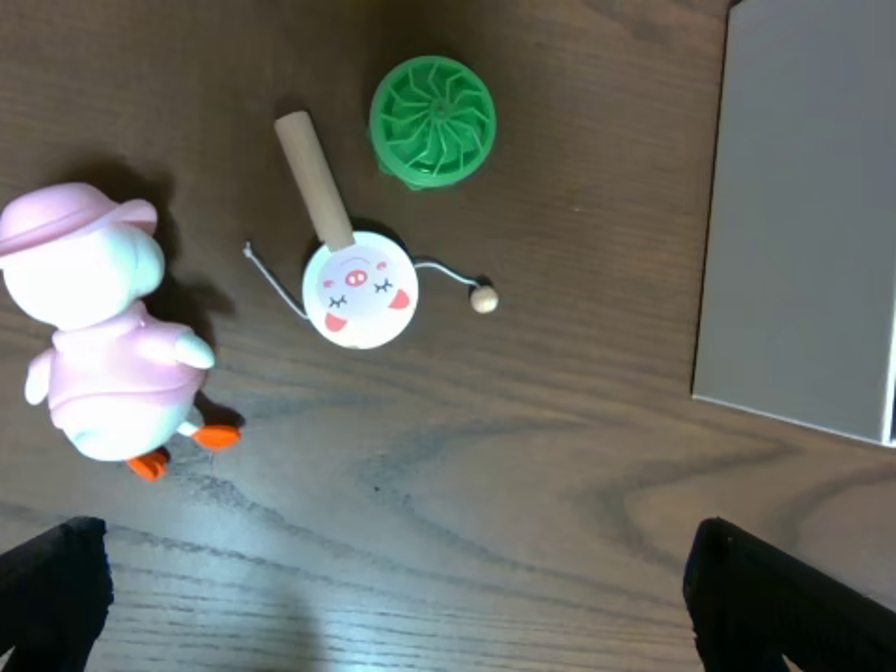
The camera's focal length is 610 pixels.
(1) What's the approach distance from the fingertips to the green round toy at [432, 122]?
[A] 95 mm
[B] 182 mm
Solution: B
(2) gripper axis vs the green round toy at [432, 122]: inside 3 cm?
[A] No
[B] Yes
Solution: A
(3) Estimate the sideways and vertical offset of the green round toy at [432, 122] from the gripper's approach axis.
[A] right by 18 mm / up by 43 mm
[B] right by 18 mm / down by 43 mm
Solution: A
